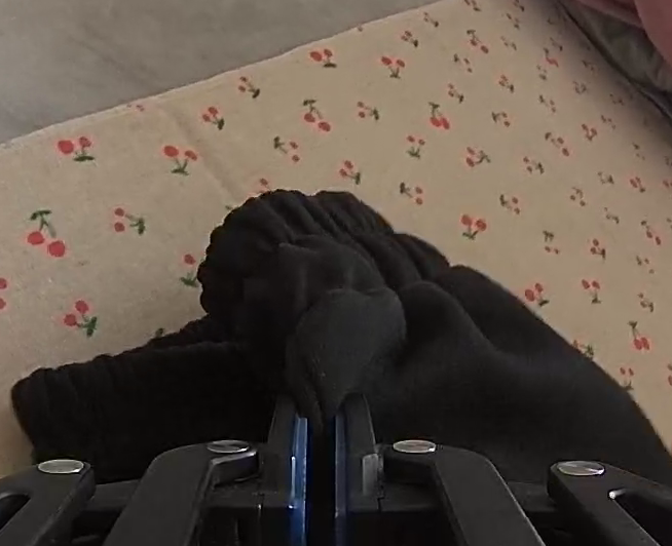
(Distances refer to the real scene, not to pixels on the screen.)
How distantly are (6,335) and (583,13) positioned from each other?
0.477 metres

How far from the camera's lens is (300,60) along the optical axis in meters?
0.357

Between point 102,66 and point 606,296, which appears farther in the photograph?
point 606,296

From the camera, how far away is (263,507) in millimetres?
96

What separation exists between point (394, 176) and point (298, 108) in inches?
2.13

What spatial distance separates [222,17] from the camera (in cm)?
34.5

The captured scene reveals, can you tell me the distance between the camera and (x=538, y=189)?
39.5 centimetres

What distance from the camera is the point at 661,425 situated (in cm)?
34.2

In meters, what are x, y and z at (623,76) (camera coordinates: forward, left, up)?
(0.542, -0.221, 0.148)

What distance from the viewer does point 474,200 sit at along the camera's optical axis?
0.367 m

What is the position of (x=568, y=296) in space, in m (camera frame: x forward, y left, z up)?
(0.363, -0.114, -0.012)

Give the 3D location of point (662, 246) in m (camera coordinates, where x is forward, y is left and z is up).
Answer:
(0.423, -0.193, 0.013)

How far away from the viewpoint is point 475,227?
14.12 inches

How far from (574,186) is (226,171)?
210 millimetres

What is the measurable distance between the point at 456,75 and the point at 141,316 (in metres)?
0.242

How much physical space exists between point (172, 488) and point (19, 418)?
0.133 metres

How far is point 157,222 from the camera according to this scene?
10.61 inches

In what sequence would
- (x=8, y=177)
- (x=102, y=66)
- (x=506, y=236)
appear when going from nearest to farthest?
(x=8, y=177) → (x=102, y=66) → (x=506, y=236)

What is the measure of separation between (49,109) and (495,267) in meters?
0.208

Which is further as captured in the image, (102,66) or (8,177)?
(102,66)

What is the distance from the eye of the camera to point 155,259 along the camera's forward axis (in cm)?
26.2

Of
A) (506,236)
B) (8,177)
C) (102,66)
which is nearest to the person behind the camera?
(8,177)
